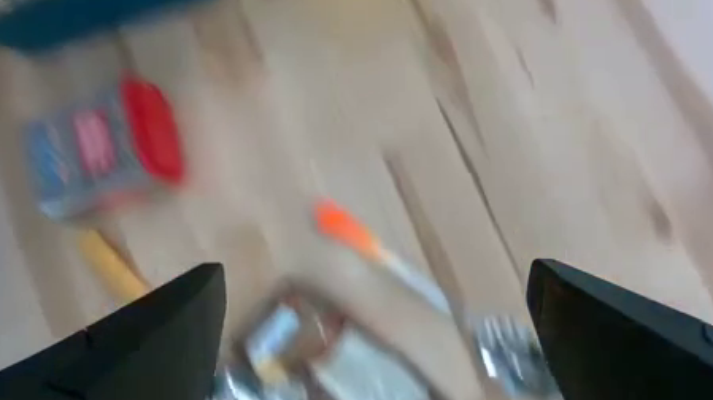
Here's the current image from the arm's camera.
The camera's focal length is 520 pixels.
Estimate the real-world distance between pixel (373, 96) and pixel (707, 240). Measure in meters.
Roughly 0.204 meters in a straight line.
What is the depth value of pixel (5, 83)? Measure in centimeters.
Around 36.9 centimeters.
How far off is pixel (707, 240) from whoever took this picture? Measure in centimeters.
It's 28.4 centimeters away.
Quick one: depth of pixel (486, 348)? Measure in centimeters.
That's 29.4 centimeters.
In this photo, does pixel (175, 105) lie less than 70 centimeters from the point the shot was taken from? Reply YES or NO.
YES
